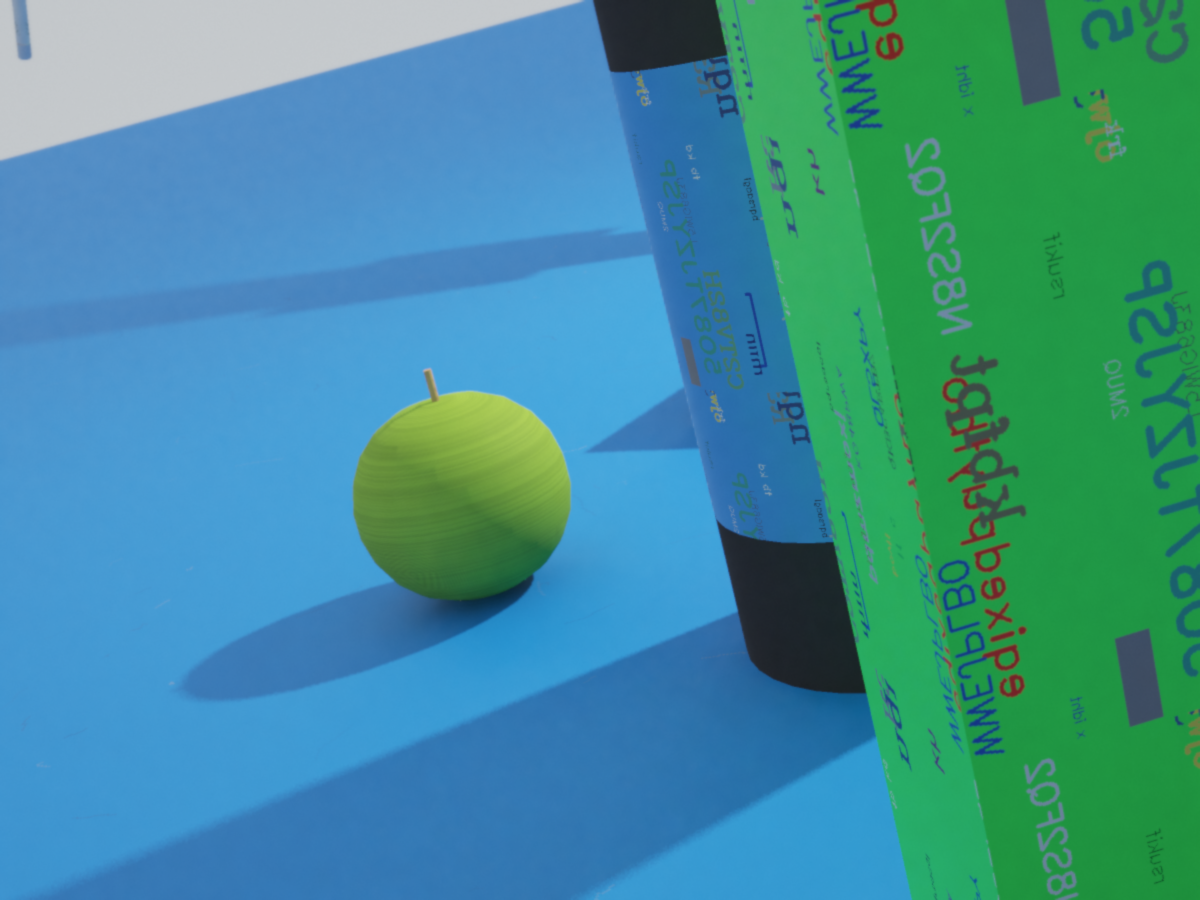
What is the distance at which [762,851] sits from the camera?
0.36 m

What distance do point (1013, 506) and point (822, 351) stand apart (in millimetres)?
41

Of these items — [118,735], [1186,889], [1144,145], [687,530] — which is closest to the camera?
[1144,145]

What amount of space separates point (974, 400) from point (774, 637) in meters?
0.21

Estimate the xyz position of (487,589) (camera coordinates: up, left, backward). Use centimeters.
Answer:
(-4.3, 3.4, -53.2)

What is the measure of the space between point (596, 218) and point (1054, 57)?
1010 millimetres

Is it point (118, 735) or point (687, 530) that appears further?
point (687, 530)

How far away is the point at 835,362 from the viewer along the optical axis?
9.95 inches

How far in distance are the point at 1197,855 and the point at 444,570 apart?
30.2 centimetres

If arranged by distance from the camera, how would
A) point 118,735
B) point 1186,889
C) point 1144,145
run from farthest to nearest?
point 118,735
point 1186,889
point 1144,145

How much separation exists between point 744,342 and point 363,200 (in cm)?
131.6

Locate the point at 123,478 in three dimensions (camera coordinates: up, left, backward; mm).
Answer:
(-13, 224, -819)

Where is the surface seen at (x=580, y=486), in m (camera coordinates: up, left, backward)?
(-0.013, 0.007, -0.634)

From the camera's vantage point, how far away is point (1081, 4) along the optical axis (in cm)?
21.8

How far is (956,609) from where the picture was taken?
0.771ft

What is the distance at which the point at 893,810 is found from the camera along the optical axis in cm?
30.0

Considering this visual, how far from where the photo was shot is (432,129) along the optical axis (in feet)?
7.39

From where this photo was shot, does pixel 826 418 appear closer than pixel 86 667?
Yes

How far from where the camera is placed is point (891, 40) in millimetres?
215

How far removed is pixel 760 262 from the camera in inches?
15.40

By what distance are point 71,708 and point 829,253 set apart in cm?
37.7

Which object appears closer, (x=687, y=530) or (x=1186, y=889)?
(x=1186, y=889)

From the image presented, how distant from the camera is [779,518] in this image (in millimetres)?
414
